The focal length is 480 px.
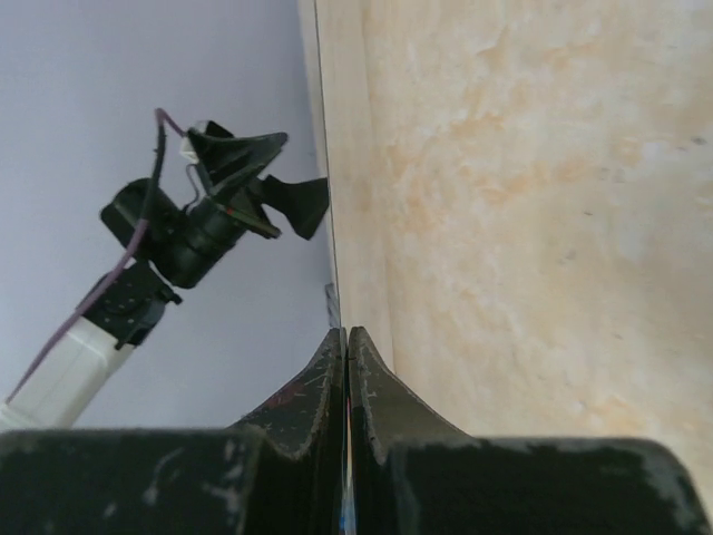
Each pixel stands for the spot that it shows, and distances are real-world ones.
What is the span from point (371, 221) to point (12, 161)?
1.612ft

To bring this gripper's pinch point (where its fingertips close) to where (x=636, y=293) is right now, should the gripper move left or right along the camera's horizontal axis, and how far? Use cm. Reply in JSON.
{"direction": "right", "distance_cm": 9.1}

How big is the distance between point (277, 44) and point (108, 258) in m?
0.379

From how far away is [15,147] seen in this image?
0.611 metres

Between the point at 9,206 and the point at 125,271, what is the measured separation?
28.8 centimetres

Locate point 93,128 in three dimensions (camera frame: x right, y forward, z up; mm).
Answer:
(-343, 627, 180)

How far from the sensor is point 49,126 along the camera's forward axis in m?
0.613

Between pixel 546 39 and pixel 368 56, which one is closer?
pixel 546 39

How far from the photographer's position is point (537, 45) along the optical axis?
0.174 metres

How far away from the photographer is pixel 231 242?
49.5 centimetres

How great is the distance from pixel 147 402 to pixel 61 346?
34.3cm

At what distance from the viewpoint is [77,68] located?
23.65 inches

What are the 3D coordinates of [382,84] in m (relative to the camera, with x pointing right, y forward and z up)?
(0.019, 0.347, 0.132)

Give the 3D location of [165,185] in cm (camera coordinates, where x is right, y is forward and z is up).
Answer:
(-26.5, 67.0, 11.3)

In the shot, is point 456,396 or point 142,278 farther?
point 142,278

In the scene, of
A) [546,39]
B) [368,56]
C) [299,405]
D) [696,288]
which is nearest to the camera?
[299,405]

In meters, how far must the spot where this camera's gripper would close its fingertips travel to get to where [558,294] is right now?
0.094

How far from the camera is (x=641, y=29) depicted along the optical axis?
5.17 inches

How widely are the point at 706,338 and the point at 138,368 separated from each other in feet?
2.526

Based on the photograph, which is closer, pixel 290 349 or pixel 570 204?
pixel 570 204

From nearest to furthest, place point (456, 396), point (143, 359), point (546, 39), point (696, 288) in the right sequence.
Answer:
1. point (696, 288)
2. point (546, 39)
3. point (456, 396)
4. point (143, 359)

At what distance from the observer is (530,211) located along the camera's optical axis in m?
0.198

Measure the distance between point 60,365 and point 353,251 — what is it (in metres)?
0.314

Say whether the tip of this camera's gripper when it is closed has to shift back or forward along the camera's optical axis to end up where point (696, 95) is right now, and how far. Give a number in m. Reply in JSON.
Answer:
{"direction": "back", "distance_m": 0.030}

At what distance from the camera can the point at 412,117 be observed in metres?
0.303

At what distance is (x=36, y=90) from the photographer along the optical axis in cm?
59.7

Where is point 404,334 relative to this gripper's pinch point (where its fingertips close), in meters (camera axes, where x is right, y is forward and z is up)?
(0.044, 0.261, -0.036)
